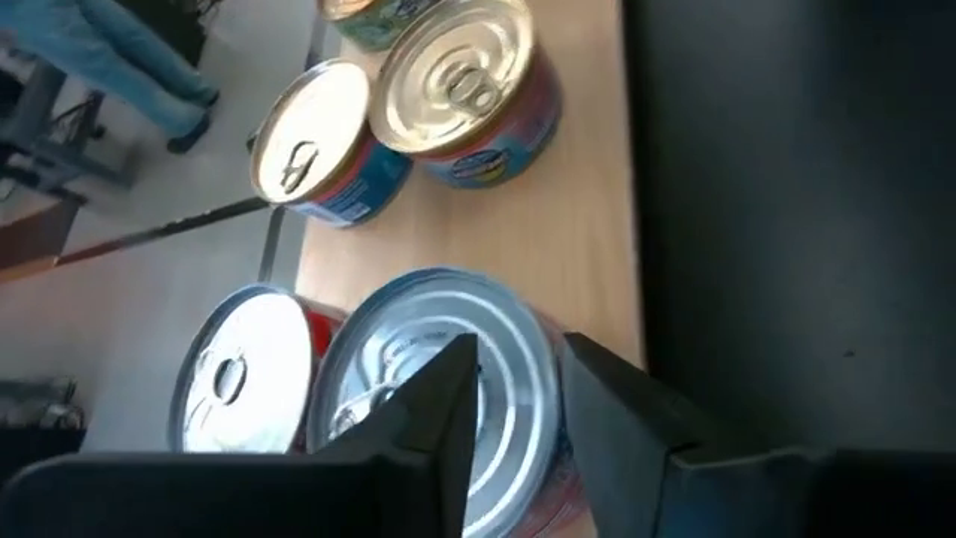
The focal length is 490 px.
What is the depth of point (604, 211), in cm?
19.4
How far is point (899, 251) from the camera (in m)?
0.18
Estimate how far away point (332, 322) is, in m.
0.18
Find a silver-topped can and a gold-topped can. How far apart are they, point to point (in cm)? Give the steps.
Silver-topped can: pixel (260, 342), depth: about 17.3 cm
Gold-topped can: pixel (466, 94), depth: about 19.4 cm
Difference across the image: about 12.1 cm
Depth difference = 19.4 - 17.3 = 2.1 cm
Distance = sqrt(difference across the image^2 + depth difference^2) = sqrt(12.1^2 + 2.1^2) = 12.3 cm
